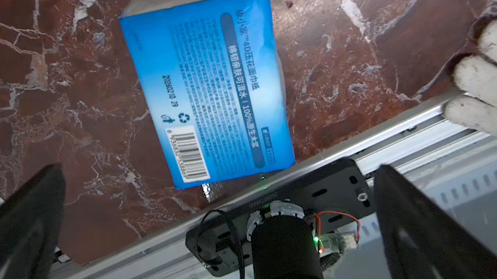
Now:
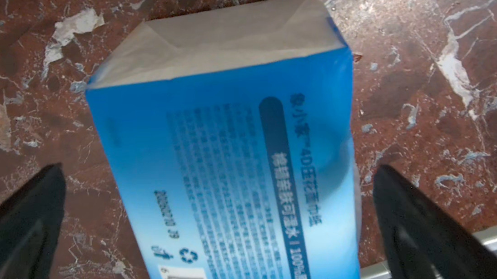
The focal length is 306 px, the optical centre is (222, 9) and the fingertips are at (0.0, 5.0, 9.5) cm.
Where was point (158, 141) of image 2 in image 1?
[165, 44]
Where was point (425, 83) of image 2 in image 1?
[335, 19]
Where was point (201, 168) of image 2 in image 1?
[189, 58]
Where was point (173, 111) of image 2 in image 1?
[172, 25]
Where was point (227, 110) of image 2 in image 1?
[202, 22]
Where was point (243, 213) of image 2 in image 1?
[214, 85]
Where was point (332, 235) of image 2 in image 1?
[266, 96]
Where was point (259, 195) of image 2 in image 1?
[223, 72]
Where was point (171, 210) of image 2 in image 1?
[173, 87]
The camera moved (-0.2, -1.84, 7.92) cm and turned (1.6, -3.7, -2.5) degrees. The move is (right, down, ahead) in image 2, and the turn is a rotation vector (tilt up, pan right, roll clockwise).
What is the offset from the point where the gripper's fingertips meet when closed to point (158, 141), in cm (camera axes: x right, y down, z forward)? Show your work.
In image 1: (165, 44)
Lens distortion: small
With the camera's turn undone = (165, 44) rotated by (-1.6, 3.7, 2.5) degrees = (183, 50)
Shift in y = 50 - 141 = -91 px
Pixels from centre = 50 - 9 = 41 px
Depth = (focal length * move down - pixels from centre * move ahead) / shift = (306 * (-1.84) - 41 * 7.92) / (-91) = (-563.04 - 324.72) / (-91) = -887.76 / (-91) = 9.8 cm
Right of the camera ~ -2.0 cm
Down from the camera ~ 4.0 cm
From the fingertips = (right, down, depth) - fingertips = (-2.0, 4.0, 9.8) - (0.0, 5.0, 9.5) = (-2.0, -1.0, 0.3) cm
Between the fingers? maybe
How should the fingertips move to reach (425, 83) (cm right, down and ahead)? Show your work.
In image 1: (335, 19)
Lens distortion: small
With the camera's turn undone = (335, 19) rotated by (-1.6, 3.7, 2.5) degrees = (357, 33)
Shift in x = 357 - 425 = -68 px
Pixels from centre = 357 - 222 = 135 px
Depth = (focal length * move right - pixels from centre * move ahead) / shift = (306 * (-0.2) - 135 * 7.92) / (-68) = (-61.2 - 1069.2) / (-68) = -1130.4 / (-68) = 16.6 cm
Right of the camera ~ 11.0 cm
Down from the camera ~ 3.8 cm
From the fingertips = (right, down, depth) - fingertips = (11.0, 3.8, 16.6) - (0.0, 5.0, 9.5) = (11.0, -1.2, 7.1) cm
Between the fingers? no
